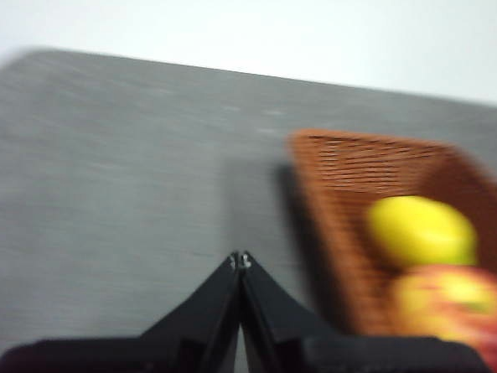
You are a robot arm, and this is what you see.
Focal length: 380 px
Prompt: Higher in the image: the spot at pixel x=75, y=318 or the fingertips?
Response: the fingertips

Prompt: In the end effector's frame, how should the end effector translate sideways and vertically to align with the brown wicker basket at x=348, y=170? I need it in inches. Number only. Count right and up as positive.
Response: (4.4, -2.1)

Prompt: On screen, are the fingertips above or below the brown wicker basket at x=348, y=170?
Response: below

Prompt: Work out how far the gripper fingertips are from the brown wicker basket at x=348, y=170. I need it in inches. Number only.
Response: 11.9

